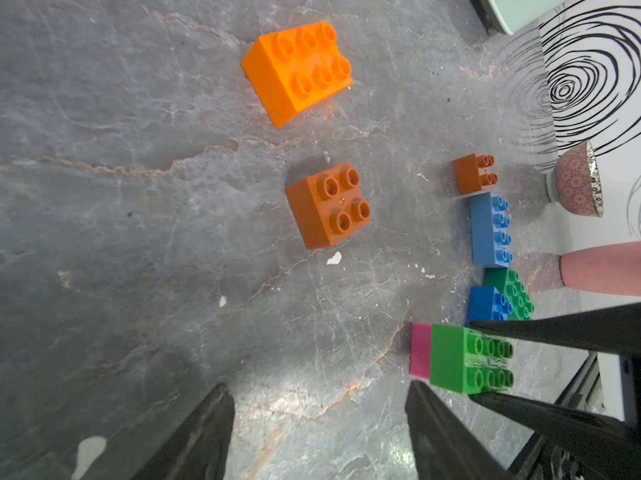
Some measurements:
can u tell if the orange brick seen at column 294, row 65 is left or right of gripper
From what I can see, left.
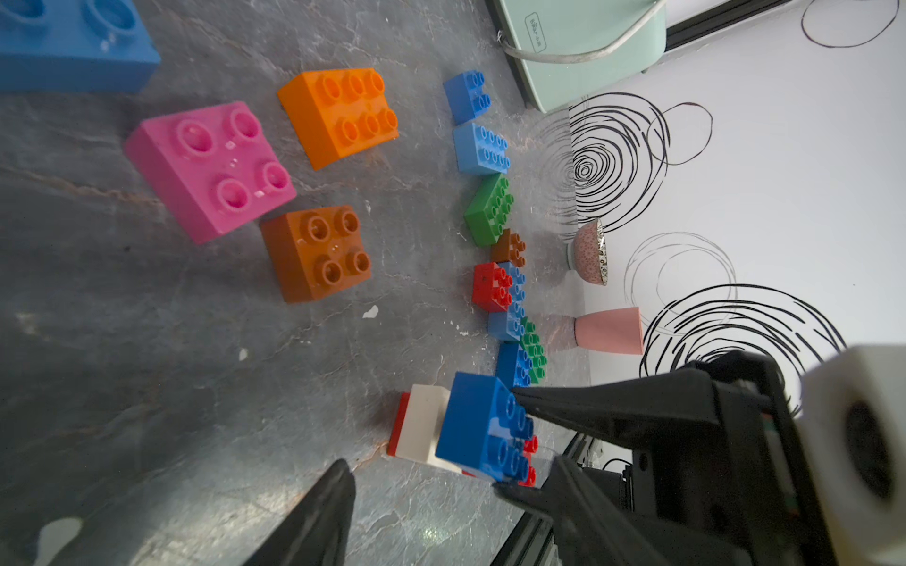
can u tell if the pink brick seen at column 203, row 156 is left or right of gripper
From what I can see, left.
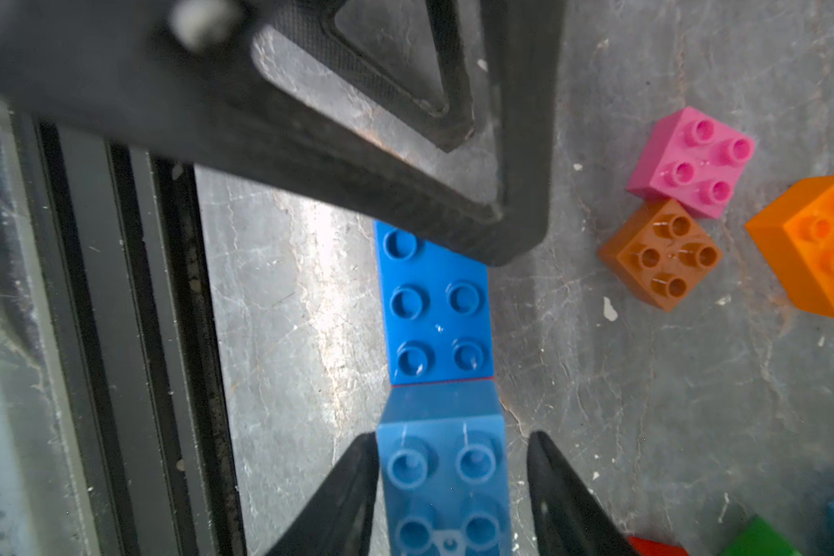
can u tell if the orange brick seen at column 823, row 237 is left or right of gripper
From what I can see, right.
